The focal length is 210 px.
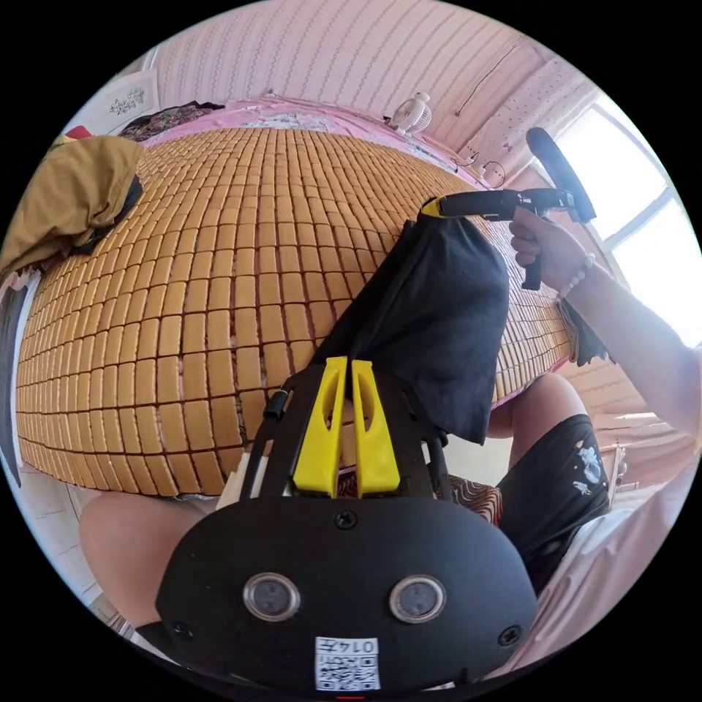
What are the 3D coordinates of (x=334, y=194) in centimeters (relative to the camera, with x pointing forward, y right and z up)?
(25.4, -3.0, 24.6)

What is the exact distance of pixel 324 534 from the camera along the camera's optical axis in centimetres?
4.1

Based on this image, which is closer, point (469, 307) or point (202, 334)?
point (202, 334)

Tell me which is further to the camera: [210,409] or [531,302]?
[531,302]

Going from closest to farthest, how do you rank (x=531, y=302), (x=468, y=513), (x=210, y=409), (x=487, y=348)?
(x=468, y=513) < (x=210, y=409) < (x=487, y=348) < (x=531, y=302)

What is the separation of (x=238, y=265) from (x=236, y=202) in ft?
0.378

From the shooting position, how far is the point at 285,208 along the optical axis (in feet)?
0.682

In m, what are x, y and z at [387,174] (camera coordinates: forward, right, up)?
(0.339, 0.071, 0.398)

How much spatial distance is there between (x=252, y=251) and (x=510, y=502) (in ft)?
1.485

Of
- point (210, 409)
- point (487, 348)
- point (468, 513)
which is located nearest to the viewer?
point (468, 513)

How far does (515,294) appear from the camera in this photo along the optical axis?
342mm

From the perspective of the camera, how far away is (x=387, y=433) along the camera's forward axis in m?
0.076

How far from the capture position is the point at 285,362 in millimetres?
155

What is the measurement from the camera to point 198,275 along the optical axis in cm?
14.8

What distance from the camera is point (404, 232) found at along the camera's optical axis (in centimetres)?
24.9

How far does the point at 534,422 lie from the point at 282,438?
40.2 centimetres

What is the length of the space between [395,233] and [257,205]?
7.53 inches

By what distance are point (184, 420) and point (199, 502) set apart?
0.270ft

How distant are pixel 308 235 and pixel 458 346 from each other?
202 millimetres

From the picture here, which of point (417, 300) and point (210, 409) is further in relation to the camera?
point (417, 300)

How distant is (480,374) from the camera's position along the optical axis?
0.672 ft

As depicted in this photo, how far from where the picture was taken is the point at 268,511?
0.045 meters

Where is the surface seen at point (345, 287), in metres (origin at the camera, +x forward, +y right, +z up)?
(0.199, -0.009, 0.071)
